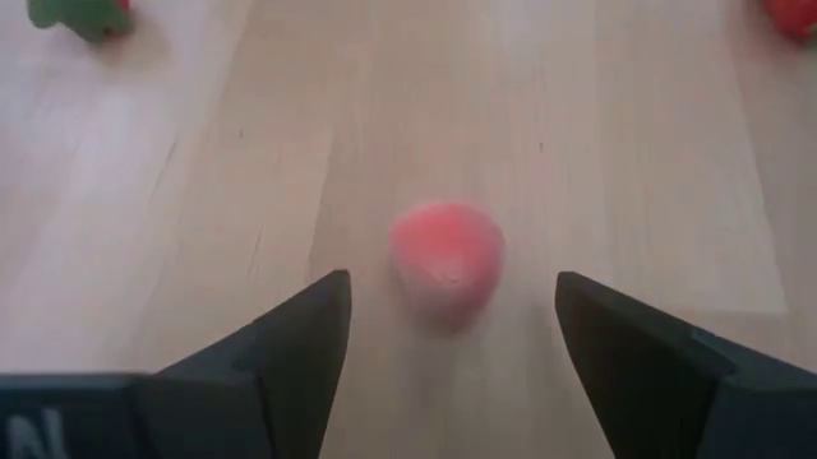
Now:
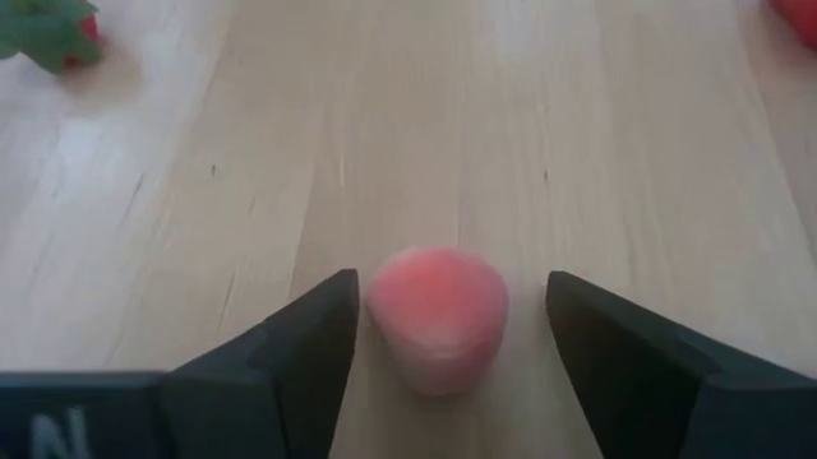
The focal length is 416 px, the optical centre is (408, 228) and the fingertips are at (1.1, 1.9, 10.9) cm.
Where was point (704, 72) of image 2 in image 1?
[688, 62]
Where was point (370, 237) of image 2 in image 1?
[383, 200]
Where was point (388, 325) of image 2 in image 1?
[403, 264]
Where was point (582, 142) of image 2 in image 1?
[574, 119]
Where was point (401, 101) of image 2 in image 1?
[411, 78]
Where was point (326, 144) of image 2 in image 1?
[342, 115]
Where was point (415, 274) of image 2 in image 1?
[426, 226]
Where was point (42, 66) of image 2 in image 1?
[80, 35]
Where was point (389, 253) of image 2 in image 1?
[402, 209]
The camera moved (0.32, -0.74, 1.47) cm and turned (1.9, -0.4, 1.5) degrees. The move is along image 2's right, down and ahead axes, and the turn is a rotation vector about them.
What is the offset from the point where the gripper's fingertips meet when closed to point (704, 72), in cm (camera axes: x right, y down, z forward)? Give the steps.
Match in image 1: (688, 62)
Lens distortion: small
With the camera's turn undone = (688, 62) rotated by (-1.9, 0.4, -1.5) degrees = (684, 70)
Shift in x = 684 - 704 = -20 px
Pixels from centre = 684 - 408 = 276 px
Depth = (focal length * move right - pixels from centre * move ahead) / shift = (416 * 0.32 - 276 * 1.47) / (-20) = (133.12 - 405.72) / (-20) = -272.6 / (-20) = 13.6 cm
Right of the camera ≈ 9.8 cm
Down from the camera ≈ -5.2 cm
From the fingertips = (right, down, depth) - fingertips = (9.8, -5.2, 13.6) - (1.1, 1.9, 10.9) = (8.7, -7.1, 2.7) cm
Between the fingers? no
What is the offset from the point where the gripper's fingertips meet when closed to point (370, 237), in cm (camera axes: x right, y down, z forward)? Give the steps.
Match in image 1: (383, 200)
Lens distortion: small
With the camera's turn undone = (383, 200) rotated by (-1.9, 0.4, -1.5) degrees = (385, 214)
Shift in y = 214 - 237 = -23 px
Pixels from centre = 214 - 228 = -14 px
Depth = (focal length * move down - pixels from centre * move ahead) / shift = (416 * (-0.74) - (-14) * 1.47) / (-23) = (-307.84 - (-20.58)) / (-23) = -287.26 / (-23) = 12.5 cm
Right of the camera = (x - centre x) * depth / focal length = (370 - 408) * 12.5 / 416 = -1.1 cm
Down from the camera = (y - centre y) * depth / focal length = (237 - 228) * 12.5 / 416 = 0.3 cm
From the fingertips = (right, down, depth) - fingertips = (-1.1, 0.3, 12.5) - (1.1, 1.9, 10.9) = (-2.2, -1.6, 1.6) cm
Between the fingers? no
